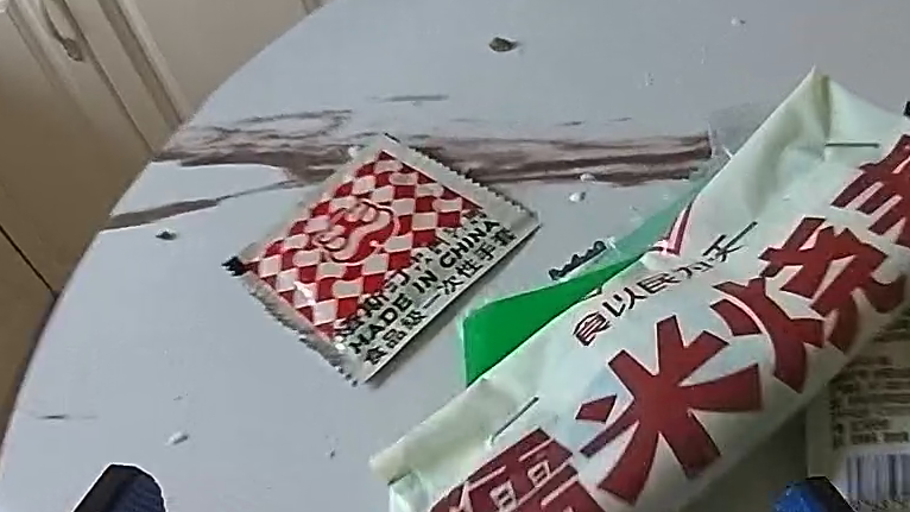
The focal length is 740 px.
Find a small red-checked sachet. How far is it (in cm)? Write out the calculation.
Location: (387, 257)
Endpoints: (291, 329), (463, 174)
Span in the image = sqrt((463 - 291)^2 + (329 - 174)^2) = 232 px
Real span: about 6.7 cm
Depth = focal length * real span / span in the image = 740 * 6.7 / 232 = 21.4 cm
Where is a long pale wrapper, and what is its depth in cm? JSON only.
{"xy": [684, 387], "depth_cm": 12.1}
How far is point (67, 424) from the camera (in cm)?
19.0
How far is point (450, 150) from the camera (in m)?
0.229
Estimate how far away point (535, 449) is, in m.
0.132
